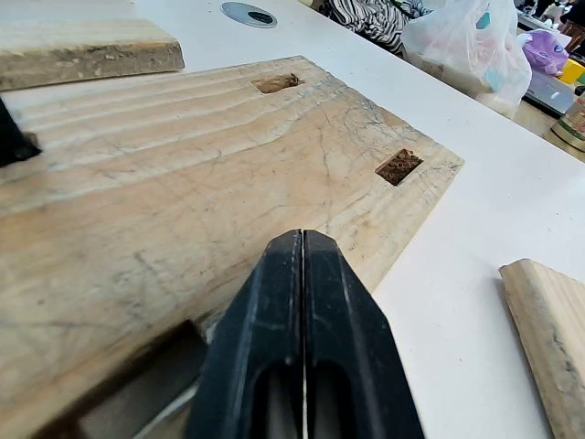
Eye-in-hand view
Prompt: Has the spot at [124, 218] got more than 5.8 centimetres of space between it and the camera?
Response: Yes

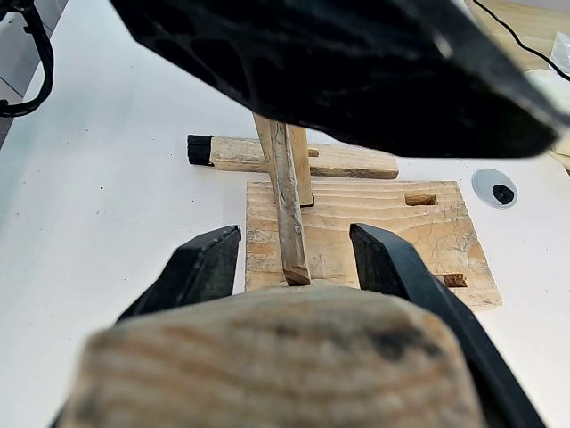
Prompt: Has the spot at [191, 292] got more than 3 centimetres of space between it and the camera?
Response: Yes

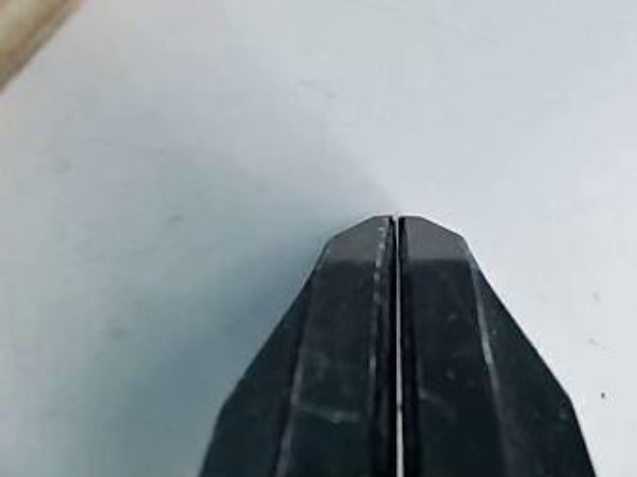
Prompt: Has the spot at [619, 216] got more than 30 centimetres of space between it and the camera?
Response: No

